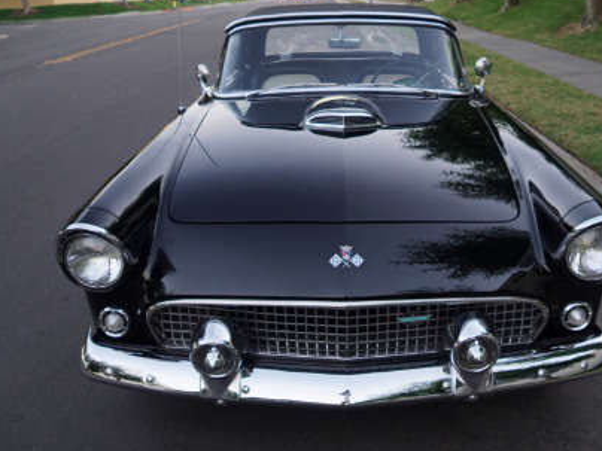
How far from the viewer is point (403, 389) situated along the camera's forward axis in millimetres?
2297

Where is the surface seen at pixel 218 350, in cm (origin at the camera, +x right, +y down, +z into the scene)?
(-27, 42, 230)

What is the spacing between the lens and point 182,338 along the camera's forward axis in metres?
2.52

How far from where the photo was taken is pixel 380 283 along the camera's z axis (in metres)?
2.31

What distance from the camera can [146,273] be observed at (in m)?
2.46

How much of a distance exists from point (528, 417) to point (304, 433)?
0.91m

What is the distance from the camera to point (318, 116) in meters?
3.20

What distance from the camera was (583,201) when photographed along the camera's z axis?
250cm

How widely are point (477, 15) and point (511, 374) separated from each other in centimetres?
2380

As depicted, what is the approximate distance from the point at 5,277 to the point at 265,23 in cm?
221

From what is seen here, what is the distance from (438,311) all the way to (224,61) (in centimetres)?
237

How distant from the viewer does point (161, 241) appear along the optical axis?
8.23ft

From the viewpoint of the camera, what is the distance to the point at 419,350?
2444mm

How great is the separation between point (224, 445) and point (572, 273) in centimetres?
146

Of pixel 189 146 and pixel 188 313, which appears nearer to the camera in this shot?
pixel 188 313

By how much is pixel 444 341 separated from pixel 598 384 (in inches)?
40.2

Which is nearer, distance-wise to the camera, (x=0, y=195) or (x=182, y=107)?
(x=182, y=107)

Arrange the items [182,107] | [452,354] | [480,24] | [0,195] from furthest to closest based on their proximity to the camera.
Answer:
[480,24] → [0,195] → [182,107] → [452,354]

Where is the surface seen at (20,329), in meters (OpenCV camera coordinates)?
(-1.44, 0.54, 3.62)

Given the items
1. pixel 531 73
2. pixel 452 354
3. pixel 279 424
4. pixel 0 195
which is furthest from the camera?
pixel 531 73

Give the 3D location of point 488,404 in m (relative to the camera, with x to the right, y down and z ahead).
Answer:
(0.79, 0.75, 2.82)

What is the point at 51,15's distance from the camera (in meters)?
50.0

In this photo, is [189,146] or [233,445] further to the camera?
[189,146]
